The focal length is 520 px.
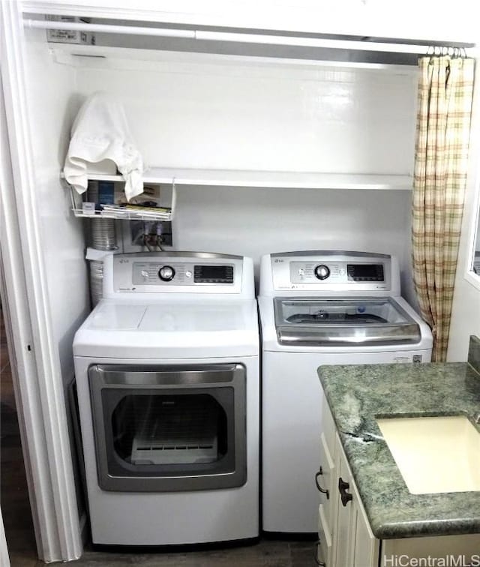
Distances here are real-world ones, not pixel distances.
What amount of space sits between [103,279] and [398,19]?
155 cm

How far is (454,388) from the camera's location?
1530 millimetres

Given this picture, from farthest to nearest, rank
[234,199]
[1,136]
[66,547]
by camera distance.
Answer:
[234,199] > [66,547] > [1,136]

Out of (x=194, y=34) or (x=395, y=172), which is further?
(x=395, y=172)

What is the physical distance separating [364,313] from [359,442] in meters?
1.04

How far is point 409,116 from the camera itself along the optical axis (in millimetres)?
2385

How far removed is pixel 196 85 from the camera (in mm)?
2287

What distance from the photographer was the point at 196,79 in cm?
228

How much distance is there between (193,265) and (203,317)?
0.32 m

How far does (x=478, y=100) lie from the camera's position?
71.4 inches

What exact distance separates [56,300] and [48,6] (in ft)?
3.28

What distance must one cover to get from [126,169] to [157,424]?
1016 mm

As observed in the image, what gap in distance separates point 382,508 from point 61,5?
173 centimetres

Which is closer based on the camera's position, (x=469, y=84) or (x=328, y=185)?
(x=469, y=84)

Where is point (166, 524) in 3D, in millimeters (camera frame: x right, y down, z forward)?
(-297, 969, 2080)

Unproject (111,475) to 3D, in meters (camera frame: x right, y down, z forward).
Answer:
(-0.50, 0.74, 2.00)

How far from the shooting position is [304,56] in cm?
229

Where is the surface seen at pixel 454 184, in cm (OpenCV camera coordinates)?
(79, -36, 190)

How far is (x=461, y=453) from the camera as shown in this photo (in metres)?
1.41

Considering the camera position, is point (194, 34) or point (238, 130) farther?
point (238, 130)

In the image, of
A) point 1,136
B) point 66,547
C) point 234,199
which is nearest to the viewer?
point 1,136

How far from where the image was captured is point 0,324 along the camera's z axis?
14.4ft

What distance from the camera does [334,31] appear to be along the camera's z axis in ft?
5.84
